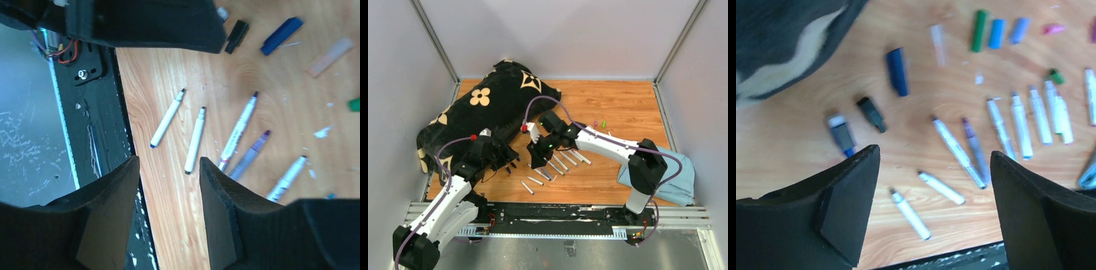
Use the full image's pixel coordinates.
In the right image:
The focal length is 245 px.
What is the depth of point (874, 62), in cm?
20.6
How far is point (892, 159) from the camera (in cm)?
23.9
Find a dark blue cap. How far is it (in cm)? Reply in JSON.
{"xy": [897, 70], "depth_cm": 21.0}
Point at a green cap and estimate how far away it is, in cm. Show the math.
Location: (979, 30)
Edges: (974, 52), (982, 9)
Size in pixels = √((982 - 974)² + (52 - 9)²) = 44 px
True size ≈ 4.2 cm
Distance from the camera = focal length · true size / size in pixels = 245 · 4.2 / 44 = 23.4 cm
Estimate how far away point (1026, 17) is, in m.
0.30
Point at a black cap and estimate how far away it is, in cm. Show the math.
Location: (870, 113)
Edges: (862, 99), (883, 131)
Size in pixels = √((883 - 862)² + (131 - 99)²) = 38 px
True size ≈ 3.4 cm
Distance from the camera = focal length · true size / size in pixels = 245 · 3.4 / 38 = 21.9 cm
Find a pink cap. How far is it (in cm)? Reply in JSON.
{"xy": [1053, 29], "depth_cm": 32.3}
